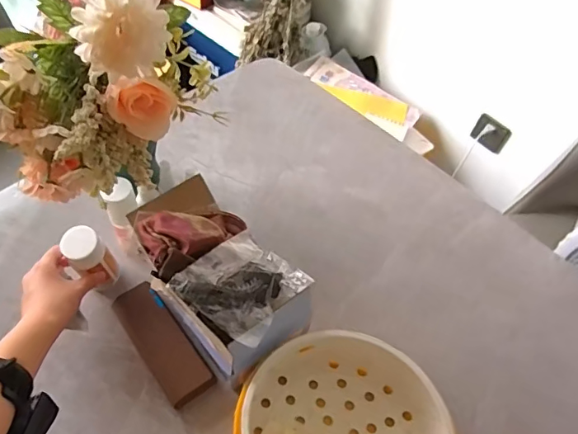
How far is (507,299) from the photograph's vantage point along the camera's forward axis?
649mm

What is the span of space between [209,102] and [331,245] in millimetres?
331

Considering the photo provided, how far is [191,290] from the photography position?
1.550 ft

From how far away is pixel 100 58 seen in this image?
34.7 cm

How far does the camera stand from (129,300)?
57.9 cm

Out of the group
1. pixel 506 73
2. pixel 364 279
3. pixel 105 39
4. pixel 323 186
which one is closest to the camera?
pixel 105 39

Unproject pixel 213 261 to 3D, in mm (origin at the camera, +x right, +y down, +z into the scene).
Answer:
(-83, 50, 514)

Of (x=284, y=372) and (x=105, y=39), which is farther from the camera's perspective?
(x=284, y=372)

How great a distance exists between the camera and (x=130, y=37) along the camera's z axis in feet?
1.126

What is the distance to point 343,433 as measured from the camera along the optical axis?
53.3cm

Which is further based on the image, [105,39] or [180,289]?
[180,289]

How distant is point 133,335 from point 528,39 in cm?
123.3

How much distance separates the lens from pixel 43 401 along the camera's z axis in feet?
1.389

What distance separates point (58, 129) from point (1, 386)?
22.2 centimetres

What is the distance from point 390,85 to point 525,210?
0.625 m

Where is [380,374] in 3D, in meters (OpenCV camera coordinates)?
(0.105, 0.187, 0.575)

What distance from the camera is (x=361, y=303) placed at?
0.641 metres

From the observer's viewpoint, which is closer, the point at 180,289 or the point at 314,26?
the point at 180,289

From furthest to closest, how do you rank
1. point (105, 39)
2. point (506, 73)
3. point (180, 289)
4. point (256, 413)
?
point (506, 73), point (256, 413), point (180, 289), point (105, 39)

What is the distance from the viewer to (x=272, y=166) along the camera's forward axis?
2.494 ft

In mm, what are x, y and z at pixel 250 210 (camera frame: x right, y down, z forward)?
(-59, -8, 700)

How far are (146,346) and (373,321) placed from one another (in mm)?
290

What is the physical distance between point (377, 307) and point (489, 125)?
885mm
